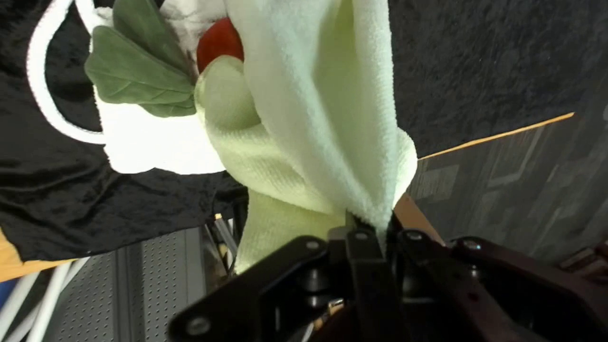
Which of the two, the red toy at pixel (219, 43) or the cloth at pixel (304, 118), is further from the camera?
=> The red toy.
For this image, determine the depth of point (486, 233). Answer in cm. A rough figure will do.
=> 258 cm.
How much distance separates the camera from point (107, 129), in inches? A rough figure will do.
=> 15 in.
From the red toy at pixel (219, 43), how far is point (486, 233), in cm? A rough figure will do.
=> 273 cm.
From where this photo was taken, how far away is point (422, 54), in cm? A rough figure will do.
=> 45 cm.
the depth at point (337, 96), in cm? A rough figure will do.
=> 16 cm.
